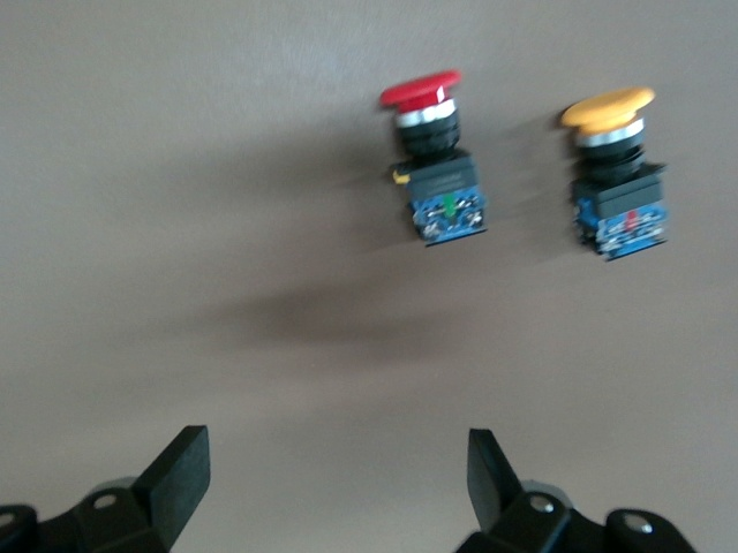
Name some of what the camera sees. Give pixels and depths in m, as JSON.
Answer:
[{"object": "orange-capped button", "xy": [618, 161], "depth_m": 0.221}, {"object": "red-capped button", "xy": [430, 150], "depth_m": 0.212}]

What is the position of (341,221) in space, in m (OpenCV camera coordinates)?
(-0.017, -0.031, 0.248)

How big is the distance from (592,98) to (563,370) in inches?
6.51

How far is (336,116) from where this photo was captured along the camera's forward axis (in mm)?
230

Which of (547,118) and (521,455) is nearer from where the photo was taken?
(547,118)

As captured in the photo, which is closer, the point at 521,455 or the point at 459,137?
the point at 459,137

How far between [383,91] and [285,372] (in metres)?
0.174

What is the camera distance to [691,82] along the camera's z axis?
0.233m

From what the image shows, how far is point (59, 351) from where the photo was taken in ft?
0.879

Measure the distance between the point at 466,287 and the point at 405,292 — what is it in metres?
0.037

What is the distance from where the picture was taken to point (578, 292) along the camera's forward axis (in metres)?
0.271

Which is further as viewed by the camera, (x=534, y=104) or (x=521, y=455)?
(x=521, y=455)

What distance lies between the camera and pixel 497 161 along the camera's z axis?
24.2 cm

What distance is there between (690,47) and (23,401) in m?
0.433

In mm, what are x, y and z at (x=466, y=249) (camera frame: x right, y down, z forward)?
(55, -17, 258)

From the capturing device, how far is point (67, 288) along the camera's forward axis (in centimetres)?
25.4

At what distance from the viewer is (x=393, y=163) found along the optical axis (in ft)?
0.784

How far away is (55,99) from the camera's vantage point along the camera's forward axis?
221mm
